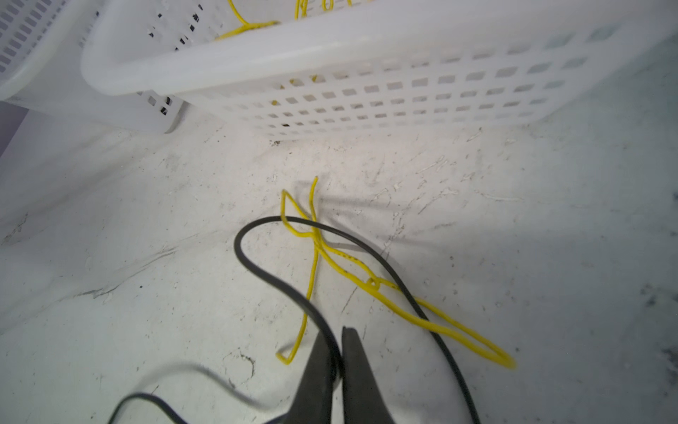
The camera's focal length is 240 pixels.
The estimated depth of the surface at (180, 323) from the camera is 177 mm.
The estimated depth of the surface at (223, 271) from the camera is 179 mm.
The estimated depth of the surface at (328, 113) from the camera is 134 mm.
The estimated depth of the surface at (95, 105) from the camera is 185 mm.
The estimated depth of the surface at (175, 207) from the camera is 217 mm.
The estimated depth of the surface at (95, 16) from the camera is 157 mm.
